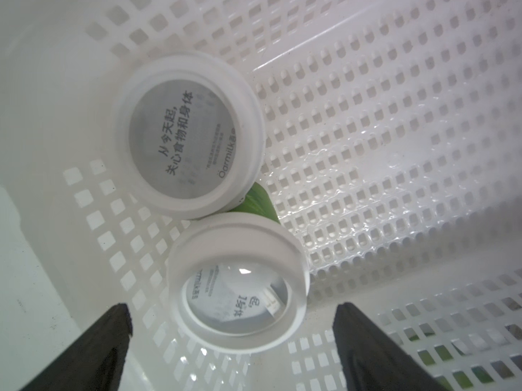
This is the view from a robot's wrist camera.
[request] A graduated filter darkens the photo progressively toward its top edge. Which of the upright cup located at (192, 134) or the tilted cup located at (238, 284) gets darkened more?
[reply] The upright cup.
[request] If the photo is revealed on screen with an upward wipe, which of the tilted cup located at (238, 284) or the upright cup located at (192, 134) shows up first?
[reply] The tilted cup.
